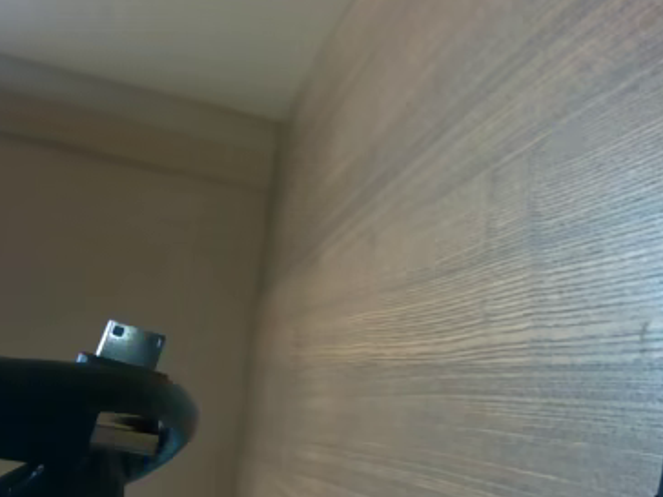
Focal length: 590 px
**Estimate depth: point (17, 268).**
That's 81.6cm.

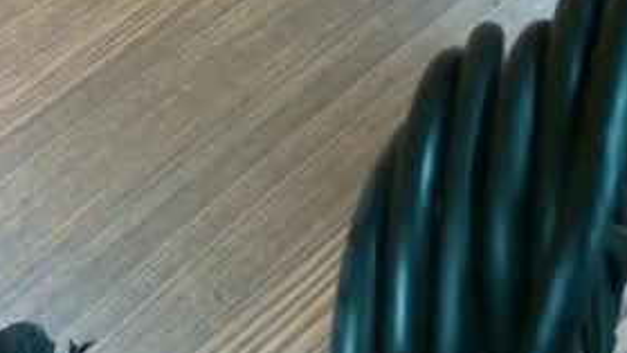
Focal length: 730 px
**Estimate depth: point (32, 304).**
That's 31.3cm.

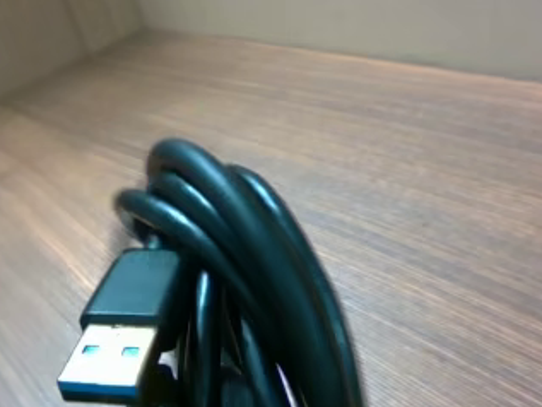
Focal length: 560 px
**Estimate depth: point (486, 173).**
That's 40.0cm.

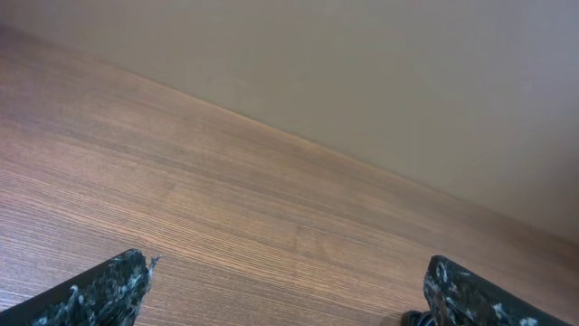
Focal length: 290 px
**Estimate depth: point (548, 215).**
That's 73.0cm.

